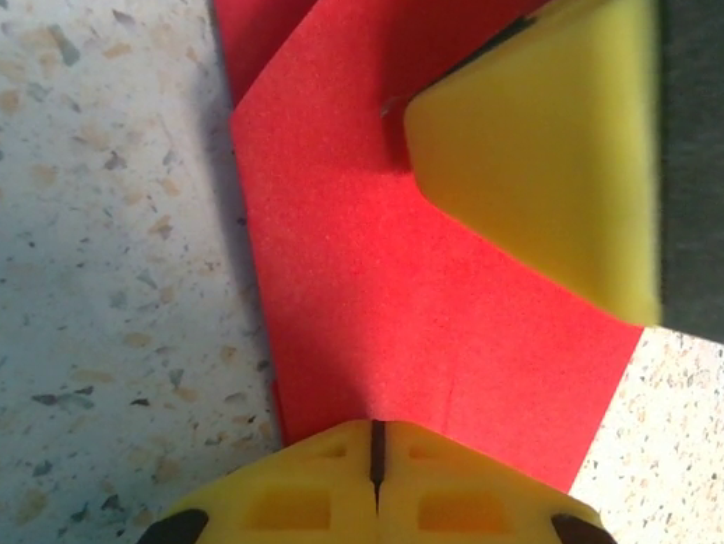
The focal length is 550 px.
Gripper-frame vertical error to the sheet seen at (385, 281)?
Up: 2.7 centimeters
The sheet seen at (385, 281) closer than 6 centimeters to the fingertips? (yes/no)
Yes
